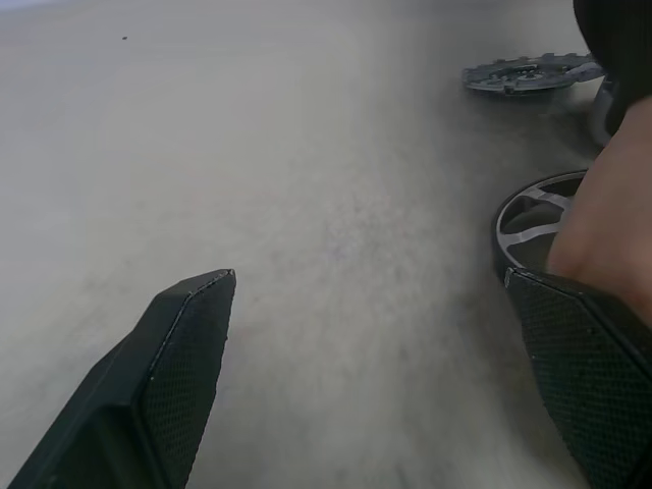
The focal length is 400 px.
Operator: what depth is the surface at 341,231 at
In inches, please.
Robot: 7.6 in from the camera.
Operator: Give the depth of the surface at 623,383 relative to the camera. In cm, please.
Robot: The camera is 6.1 cm from the surface at 623,383.
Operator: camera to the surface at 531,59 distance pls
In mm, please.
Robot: Its depth is about 292 mm.
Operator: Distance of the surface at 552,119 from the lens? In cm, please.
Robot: Close to 25.3 cm.
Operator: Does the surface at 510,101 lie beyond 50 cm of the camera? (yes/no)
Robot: No.
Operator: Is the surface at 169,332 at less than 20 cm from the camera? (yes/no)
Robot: Yes.
